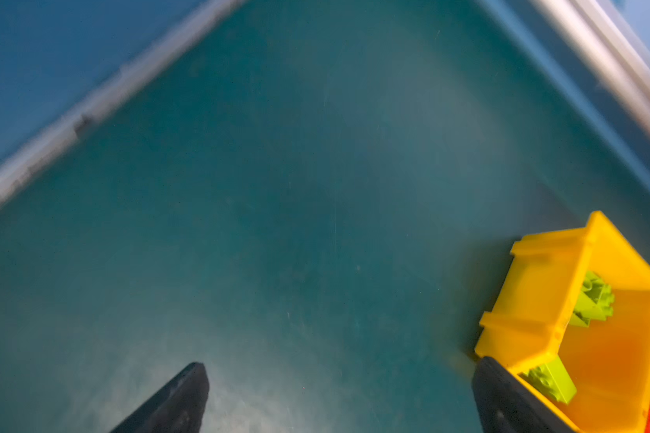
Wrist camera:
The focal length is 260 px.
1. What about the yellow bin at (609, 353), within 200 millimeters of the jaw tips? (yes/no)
no
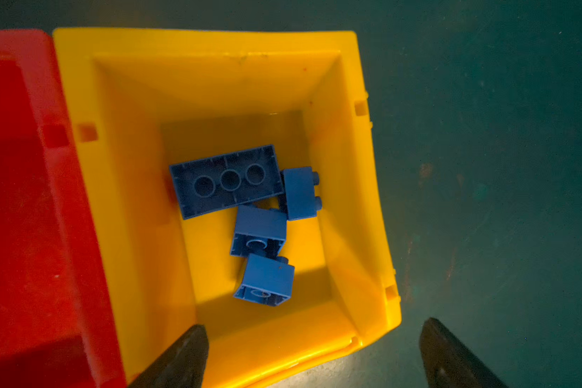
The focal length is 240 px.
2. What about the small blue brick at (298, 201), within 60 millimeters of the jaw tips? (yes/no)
no
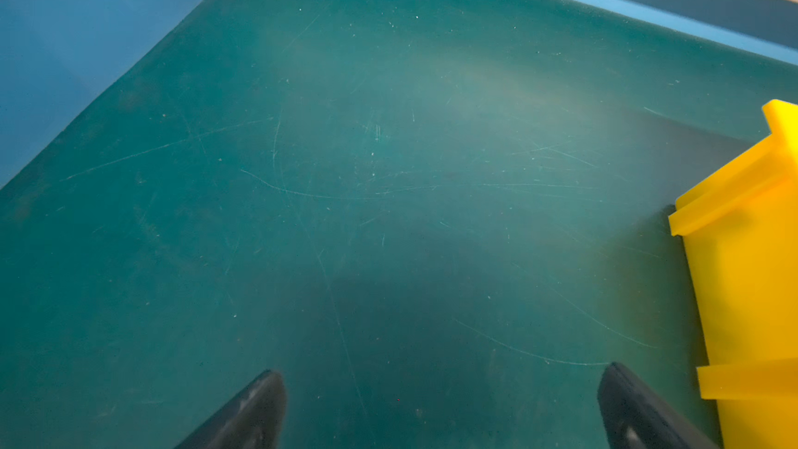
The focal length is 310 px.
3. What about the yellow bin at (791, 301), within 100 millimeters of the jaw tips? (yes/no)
no
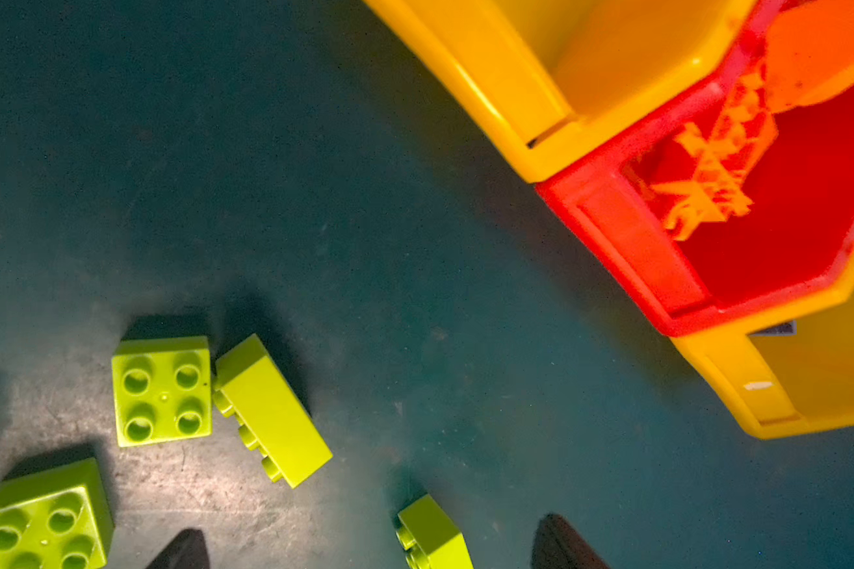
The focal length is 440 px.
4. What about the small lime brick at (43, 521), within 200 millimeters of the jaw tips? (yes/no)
yes
